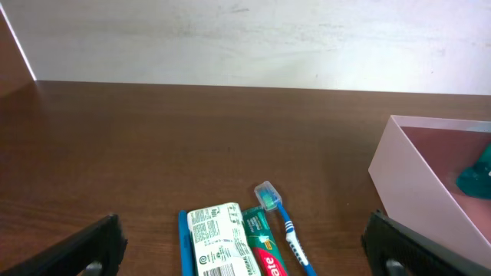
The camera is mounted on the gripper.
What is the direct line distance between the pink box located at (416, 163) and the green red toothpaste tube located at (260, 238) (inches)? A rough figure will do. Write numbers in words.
seven inches

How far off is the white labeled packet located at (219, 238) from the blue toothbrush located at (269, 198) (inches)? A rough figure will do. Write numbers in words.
three inches

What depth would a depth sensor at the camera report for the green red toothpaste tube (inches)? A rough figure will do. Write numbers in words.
ten inches

